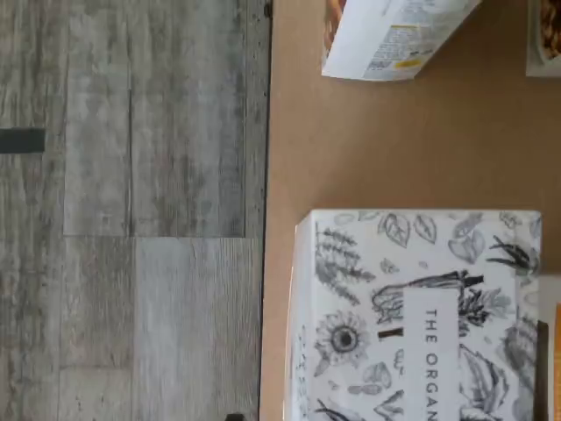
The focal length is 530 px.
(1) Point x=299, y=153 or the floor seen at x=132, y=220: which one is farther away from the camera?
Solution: The floor seen at x=132, y=220
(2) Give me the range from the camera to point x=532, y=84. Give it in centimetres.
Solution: Approximately 33.4 cm
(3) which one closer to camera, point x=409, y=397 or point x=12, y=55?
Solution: Point x=409, y=397
